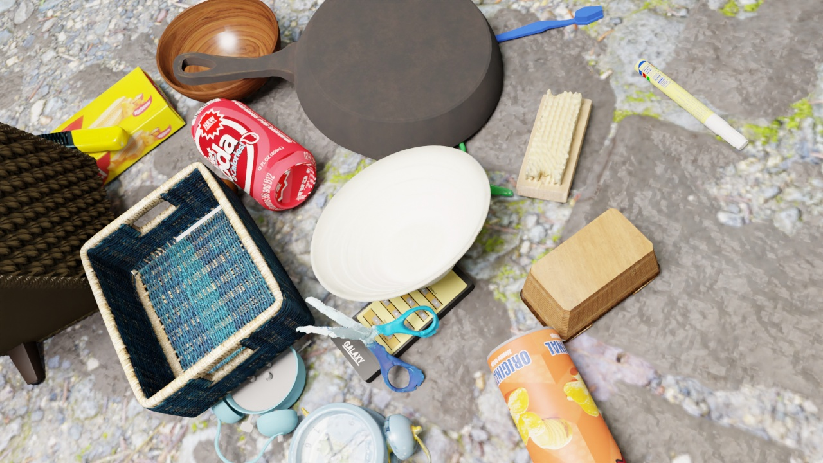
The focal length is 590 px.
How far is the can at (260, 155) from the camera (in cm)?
63.6
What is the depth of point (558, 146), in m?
0.553
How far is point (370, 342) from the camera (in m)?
0.497
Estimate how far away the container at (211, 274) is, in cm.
53.5
